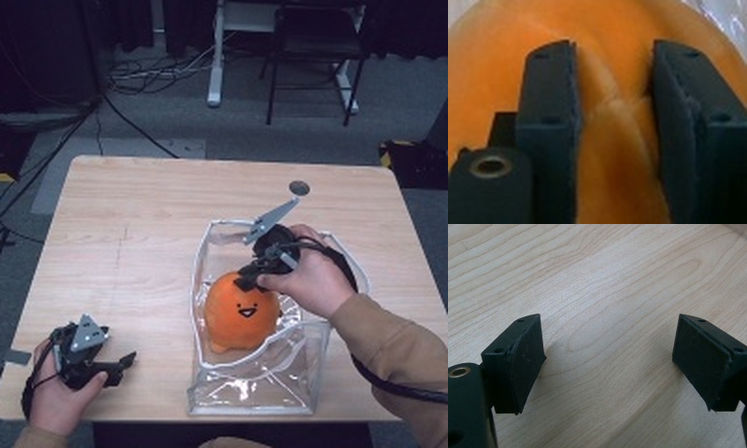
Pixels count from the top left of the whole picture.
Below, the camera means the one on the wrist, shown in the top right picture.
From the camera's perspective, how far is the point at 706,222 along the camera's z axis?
83 mm

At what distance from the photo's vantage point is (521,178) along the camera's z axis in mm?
69

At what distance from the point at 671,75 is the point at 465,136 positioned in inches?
2.08

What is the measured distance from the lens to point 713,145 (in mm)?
78

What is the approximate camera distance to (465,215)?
62 mm

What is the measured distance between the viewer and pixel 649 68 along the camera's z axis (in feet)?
0.371

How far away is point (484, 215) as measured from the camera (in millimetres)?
62

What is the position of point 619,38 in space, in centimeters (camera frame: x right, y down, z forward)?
(0.5, -1.7, 11.6)

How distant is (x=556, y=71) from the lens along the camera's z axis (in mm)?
92

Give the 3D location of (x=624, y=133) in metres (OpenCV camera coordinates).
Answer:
(0.005, 0.004, 0.098)

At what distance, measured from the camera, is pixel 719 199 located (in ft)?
0.267

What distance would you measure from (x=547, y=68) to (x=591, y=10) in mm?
36

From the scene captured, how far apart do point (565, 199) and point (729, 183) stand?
0.025 metres

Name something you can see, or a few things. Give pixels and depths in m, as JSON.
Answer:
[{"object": "orange plush toy", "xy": [589, 17], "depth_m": 0.121}]
